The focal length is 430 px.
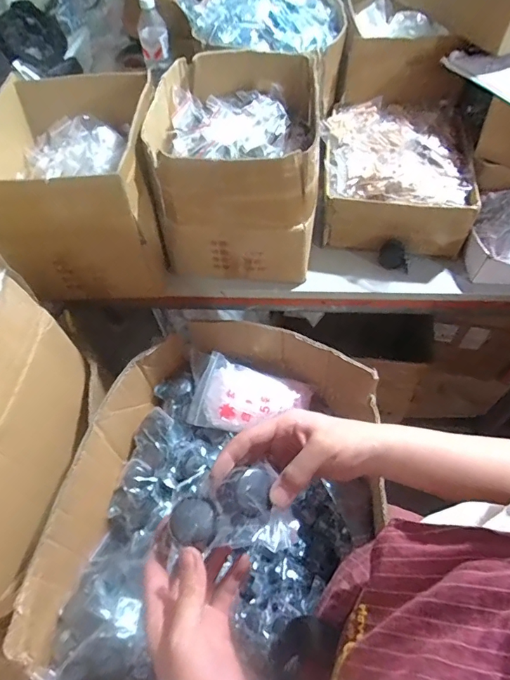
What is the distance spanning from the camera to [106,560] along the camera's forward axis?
0.694 meters

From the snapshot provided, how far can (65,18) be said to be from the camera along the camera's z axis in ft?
4.131

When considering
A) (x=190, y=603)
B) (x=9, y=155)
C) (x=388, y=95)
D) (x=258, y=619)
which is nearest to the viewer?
(x=190, y=603)

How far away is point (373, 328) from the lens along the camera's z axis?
1.284 metres

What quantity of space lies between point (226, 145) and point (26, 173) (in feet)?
1.246

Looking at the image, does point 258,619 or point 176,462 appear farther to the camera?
point 176,462

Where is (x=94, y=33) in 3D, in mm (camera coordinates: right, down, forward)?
(-464, -886, 1254)

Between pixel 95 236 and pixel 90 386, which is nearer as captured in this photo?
pixel 95 236

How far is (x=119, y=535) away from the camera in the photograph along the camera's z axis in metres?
0.736

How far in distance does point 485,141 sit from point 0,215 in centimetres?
78.7

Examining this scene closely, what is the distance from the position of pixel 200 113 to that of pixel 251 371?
1.608ft

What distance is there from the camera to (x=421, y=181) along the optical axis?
0.740 meters

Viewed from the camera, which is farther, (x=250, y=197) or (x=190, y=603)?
(x=250, y=197)

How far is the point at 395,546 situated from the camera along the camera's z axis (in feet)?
1.111

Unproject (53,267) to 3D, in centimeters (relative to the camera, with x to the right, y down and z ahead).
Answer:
(-32.5, -11.7, 69.9)

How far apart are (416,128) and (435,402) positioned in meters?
0.911

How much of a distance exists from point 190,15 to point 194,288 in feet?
1.805

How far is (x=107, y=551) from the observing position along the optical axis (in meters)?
0.706

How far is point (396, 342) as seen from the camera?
1301mm

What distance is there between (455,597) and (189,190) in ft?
1.867

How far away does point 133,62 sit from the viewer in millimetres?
1226

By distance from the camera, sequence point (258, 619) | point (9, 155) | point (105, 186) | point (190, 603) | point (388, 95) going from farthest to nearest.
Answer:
1. point (388, 95)
2. point (9, 155)
3. point (258, 619)
4. point (105, 186)
5. point (190, 603)

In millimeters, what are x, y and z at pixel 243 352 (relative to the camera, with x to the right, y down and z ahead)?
(-22, 24, 835)
